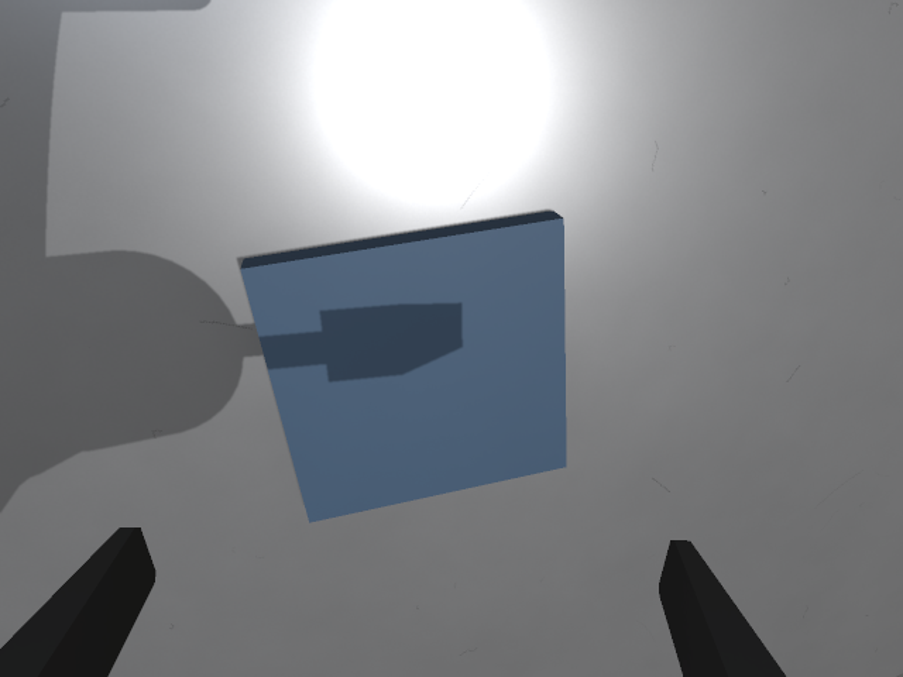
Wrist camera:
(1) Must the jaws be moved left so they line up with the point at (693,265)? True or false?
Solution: False
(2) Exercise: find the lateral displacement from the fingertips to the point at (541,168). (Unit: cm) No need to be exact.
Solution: right by 3
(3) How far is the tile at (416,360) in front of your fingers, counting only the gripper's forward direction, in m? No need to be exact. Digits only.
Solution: 0.09
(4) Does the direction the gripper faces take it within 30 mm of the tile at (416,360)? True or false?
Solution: True
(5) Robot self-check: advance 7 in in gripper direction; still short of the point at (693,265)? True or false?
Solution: False
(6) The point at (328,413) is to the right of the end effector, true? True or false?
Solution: False
